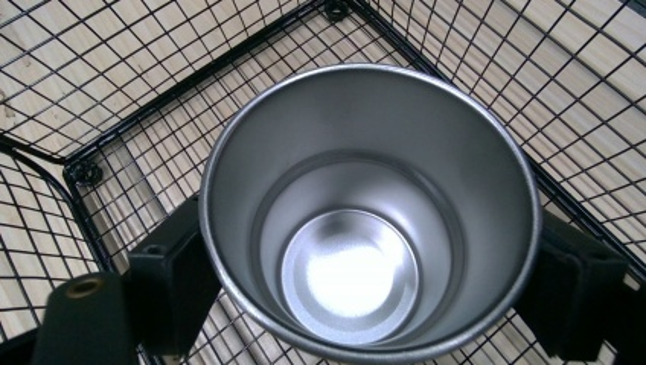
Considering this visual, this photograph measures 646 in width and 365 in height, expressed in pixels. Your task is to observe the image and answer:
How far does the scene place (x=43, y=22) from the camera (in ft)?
0.742

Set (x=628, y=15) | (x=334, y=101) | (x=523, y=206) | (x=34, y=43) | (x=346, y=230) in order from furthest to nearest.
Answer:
(x=34, y=43), (x=628, y=15), (x=346, y=230), (x=334, y=101), (x=523, y=206)

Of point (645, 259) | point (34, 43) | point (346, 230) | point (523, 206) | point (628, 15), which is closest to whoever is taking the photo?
point (523, 206)

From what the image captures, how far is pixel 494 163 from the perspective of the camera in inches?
3.11

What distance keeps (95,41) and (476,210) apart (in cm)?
25.3

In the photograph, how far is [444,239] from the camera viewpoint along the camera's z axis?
103 millimetres

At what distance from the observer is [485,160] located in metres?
0.082

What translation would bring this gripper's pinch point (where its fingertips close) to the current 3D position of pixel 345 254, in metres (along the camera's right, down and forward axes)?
(-0.001, 0.018, 0.008)

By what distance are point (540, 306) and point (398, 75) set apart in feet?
0.202

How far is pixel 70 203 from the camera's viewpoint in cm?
17.8

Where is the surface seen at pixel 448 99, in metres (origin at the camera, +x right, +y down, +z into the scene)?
(0.032, -0.021, 0.083)

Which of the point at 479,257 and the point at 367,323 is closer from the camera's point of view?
the point at 479,257

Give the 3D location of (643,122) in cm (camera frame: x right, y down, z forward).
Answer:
(16.8, -3.2, 17.2)

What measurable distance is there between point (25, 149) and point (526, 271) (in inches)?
8.55

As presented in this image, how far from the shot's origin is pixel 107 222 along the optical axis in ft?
0.582

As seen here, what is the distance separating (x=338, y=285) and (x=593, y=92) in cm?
17.8

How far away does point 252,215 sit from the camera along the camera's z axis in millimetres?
94

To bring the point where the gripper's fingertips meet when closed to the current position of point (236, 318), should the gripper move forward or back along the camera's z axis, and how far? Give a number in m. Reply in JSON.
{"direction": "forward", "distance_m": 0.046}

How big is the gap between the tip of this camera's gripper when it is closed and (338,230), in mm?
16

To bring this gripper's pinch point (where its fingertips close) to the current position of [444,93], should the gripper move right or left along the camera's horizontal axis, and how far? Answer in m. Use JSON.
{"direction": "right", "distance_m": 0.022}

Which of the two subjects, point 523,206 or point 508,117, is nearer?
point 523,206

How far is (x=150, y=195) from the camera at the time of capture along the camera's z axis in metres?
0.181

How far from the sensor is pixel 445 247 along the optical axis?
102 millimetres

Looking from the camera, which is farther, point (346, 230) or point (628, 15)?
point (628, 15)

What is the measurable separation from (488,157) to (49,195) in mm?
212

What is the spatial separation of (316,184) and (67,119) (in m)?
0.181

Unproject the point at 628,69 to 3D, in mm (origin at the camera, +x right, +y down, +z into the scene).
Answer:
(169, -63, 181)
